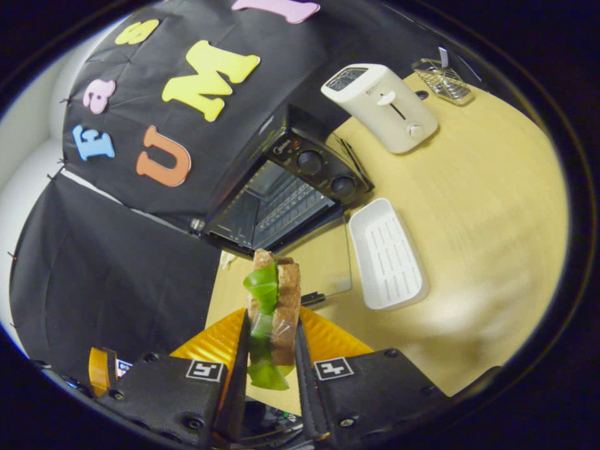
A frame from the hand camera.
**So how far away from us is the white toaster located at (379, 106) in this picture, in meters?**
Somewhere near 0.246 meters.

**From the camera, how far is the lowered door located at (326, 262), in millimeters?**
The lowered door located at (326, 262) sits about 360 millimeters away.

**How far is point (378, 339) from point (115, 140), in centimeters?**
Close to 123.9 centimeters.

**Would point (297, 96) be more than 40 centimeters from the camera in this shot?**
Yep

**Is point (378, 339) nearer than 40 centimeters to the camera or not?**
Yep

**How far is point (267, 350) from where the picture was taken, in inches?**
The camera is 3.8 inches from point (267, 350).

